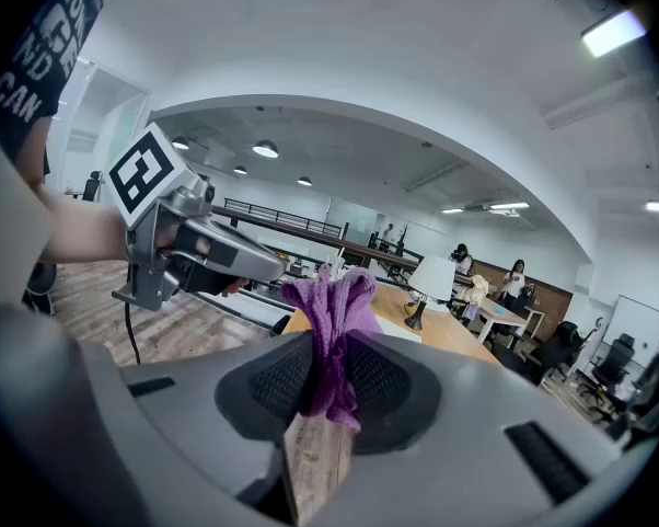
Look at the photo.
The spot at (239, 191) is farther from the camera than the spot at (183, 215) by 5.71 meters.
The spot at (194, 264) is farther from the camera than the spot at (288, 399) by 0.06 meters.
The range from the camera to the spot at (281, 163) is 5.36 meters.
